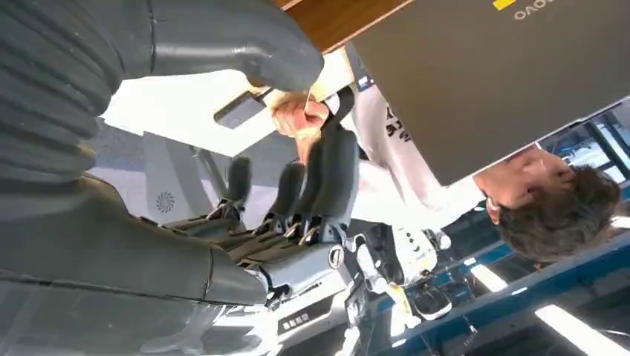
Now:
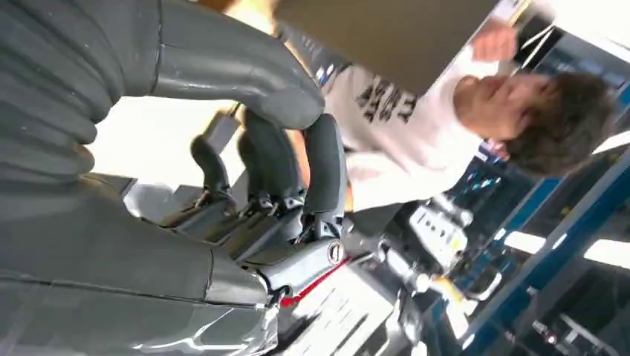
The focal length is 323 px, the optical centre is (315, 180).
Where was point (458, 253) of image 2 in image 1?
[423, 271]
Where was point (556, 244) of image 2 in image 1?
[515, 292]
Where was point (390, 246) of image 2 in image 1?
[365, 241]
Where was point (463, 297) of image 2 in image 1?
[410, 311]
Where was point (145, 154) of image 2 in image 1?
[161, 113]
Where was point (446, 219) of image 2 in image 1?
[427, 236]
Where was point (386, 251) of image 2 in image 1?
[360, 245]
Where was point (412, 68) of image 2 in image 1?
[451, 154]
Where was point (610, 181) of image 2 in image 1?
[590, 257]
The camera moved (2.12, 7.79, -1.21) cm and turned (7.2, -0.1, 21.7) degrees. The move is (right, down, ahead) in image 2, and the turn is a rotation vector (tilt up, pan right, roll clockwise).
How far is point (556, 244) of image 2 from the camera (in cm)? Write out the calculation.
Same point in image 1: (515, 292)
Lens distortion: small
With the camera's turn undone = (515, 292) rotated by (-7.2, 0.1, -21.7) degrees = (559, 251)
Disparity in y = 251 - 244 = 7 px, too small to triangulate
Depth: about 342.2 cm
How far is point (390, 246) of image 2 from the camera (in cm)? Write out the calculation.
Same point in image 1: (365, 241)
Lens distortion: small
With the camera's turn undone = (365, 241) rotated by (-7.2, 0.1, -21.7) degrees = (394, 259)
Disparity in y = 259 - 246 = 13 px
Pixels from centre = 259 - 180 = 79 px
Depth = (focal length * move down - pixels from centre * move ahead) / disparity = (323 * 7.79 - 79 * (-1.21)) / 13 = (2516.17 - (-95.59)) / 13 = 2611.76 / 13 = 200.9 cm
